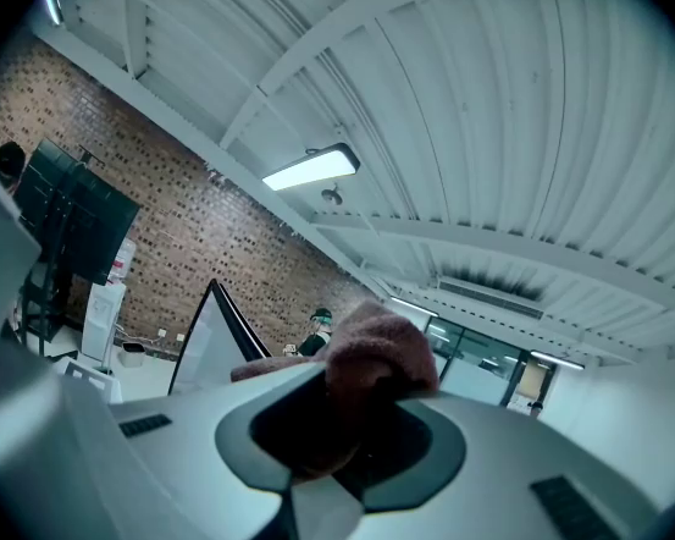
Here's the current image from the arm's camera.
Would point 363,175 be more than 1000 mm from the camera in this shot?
yes

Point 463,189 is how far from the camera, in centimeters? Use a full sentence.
The z-distance from the camera to point 463,189 is 113.0 cm.

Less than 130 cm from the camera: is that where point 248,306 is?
no

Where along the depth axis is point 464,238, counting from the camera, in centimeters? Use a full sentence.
The camera sees point 464,238 at a depth of 141.1 cm.

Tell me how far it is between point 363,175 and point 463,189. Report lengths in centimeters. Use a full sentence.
distance from point 363,175 to point 463,189 is roughly 85.0 cm

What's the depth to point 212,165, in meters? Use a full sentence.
The distance from the camera to point 212,165 is 1.733 m.

